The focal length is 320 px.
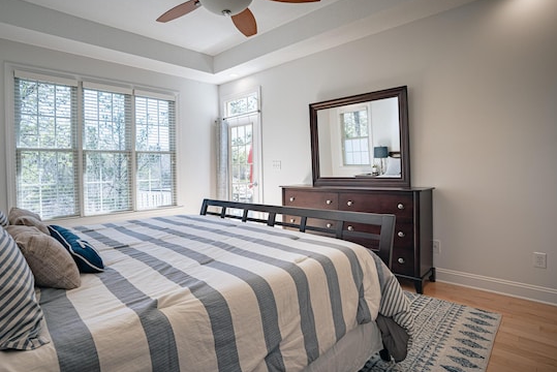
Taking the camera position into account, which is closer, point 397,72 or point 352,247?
point 352,247

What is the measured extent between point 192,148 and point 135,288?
12.6 feet

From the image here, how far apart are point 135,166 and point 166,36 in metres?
1.72

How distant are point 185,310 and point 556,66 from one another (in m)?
3.10

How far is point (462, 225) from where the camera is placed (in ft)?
9.77

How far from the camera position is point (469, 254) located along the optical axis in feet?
9.70

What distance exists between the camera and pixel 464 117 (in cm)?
290

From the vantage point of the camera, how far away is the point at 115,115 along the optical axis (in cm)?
398

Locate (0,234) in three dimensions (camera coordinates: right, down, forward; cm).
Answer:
(-86, 15, 95)

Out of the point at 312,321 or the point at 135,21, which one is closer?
the point at 312,321

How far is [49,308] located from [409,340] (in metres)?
1.67

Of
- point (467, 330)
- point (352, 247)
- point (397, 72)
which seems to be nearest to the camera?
point (352, 247)

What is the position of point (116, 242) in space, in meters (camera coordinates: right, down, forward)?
(-0.98, 0.34, 1.88)

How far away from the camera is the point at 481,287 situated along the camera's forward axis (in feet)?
9.54

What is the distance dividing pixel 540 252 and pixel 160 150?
430 cm

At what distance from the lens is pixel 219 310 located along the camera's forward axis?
1.07 meters

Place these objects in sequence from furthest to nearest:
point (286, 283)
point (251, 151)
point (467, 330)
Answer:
point (251, 151) > point (467, 330) > point (286, 283)

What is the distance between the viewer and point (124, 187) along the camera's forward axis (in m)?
4.11

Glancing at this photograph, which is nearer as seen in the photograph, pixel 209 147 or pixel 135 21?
pixel 135 21

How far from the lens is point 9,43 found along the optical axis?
3.15 meters

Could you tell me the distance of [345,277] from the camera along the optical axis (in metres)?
1.53

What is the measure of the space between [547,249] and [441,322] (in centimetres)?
111

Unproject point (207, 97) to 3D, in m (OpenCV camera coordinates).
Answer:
(-1.14, -1.41, 4.96)
